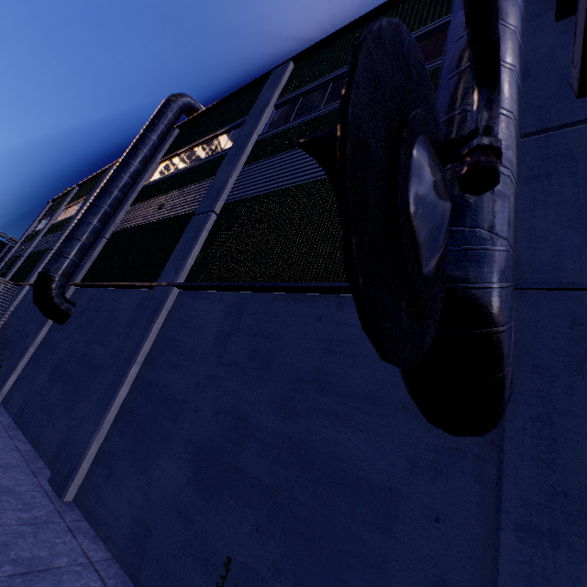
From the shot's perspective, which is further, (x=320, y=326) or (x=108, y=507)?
(x=108, y=507)

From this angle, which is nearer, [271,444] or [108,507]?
[271,444]

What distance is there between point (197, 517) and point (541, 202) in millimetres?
6305

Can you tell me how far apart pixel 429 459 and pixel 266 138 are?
31.4 ft

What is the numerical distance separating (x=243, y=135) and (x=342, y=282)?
805 centimetres

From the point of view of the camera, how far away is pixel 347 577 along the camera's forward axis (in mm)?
3047

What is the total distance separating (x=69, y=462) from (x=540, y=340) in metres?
8.65

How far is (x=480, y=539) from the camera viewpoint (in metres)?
2.67

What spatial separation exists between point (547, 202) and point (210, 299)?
6095 millimetres

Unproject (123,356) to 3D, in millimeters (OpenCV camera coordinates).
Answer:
(-4210, 1554, 7262)

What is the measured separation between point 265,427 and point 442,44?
30.3 feet

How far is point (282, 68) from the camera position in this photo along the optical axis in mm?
11312

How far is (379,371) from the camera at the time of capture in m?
3.90

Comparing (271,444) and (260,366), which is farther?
(260,366)

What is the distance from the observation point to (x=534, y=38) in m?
5.01

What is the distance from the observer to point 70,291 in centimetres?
1248

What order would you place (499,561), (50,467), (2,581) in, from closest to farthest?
(499,561) < (2,581) < (50,467)

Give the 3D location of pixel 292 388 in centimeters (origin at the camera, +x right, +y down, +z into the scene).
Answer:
(-2, 145, 449)

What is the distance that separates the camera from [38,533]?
15.4 ft

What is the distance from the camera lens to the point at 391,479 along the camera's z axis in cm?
325

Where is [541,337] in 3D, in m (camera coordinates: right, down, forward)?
(2.51, 0.44, 2.97)

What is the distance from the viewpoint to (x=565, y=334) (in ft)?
9.45

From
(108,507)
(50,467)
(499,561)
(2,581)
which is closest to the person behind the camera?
(499,561)
